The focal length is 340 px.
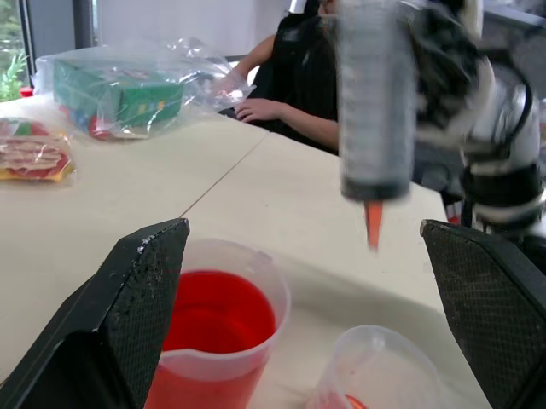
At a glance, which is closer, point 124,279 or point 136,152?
point 124,279

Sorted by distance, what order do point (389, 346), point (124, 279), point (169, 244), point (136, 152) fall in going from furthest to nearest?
point (136, 152) → point (389, 346) → point (169, 244) → point (124, 279)

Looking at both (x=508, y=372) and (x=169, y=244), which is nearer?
(x=508, y=372)

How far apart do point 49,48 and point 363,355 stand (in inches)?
35.74

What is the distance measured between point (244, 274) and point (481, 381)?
175 mm

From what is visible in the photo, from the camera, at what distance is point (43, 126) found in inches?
16.59

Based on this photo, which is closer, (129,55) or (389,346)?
(389,346)

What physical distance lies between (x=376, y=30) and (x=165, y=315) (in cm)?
16.4

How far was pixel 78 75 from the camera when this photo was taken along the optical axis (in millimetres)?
485

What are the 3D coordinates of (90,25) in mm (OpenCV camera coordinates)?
(-409, -406, 740)

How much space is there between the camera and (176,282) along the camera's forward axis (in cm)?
9.0

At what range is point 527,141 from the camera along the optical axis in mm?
265

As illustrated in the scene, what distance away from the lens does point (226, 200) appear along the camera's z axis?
1.537 ft

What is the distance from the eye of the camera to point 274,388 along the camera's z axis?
0.26 metres

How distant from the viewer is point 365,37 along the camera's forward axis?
0.17 m

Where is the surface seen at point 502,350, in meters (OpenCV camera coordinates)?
(0.046, 0.029, 0.067)

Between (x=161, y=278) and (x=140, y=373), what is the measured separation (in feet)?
0.07

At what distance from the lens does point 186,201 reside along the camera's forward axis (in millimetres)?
443

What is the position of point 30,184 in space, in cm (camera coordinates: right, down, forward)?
(-28.8, -2.6, 39.2)

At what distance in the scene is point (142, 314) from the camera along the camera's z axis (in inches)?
2.69

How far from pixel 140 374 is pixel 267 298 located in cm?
16.2

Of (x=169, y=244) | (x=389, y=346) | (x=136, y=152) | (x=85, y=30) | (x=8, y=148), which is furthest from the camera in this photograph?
(x=85, y=30)

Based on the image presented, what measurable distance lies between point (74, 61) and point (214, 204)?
12.12 inches
